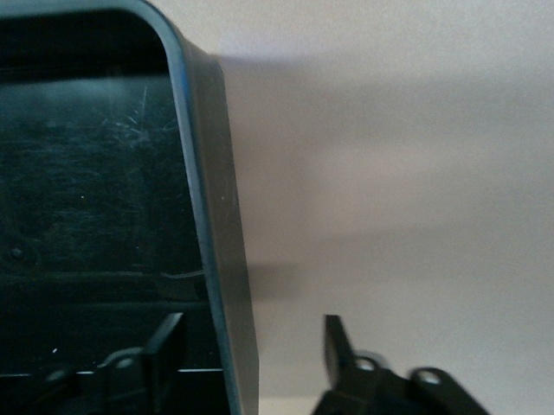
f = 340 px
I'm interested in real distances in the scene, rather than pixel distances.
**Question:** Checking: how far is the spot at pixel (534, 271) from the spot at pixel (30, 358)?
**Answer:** Roughly 357 mm.

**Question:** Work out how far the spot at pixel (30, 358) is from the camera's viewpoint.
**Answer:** Roughly 241 mm.

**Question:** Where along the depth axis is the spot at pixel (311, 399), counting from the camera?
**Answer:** Roughly 272 mm.

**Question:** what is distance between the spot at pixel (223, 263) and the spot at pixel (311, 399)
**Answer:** Roughly 212 mm.

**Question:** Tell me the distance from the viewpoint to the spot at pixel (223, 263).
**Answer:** Roughly 117 mm.

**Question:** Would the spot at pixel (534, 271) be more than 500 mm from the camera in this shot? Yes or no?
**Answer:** No.

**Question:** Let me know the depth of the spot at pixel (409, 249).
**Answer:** Roughly 216 mm.

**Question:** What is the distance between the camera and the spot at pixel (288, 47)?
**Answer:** Roughly 172 mm.

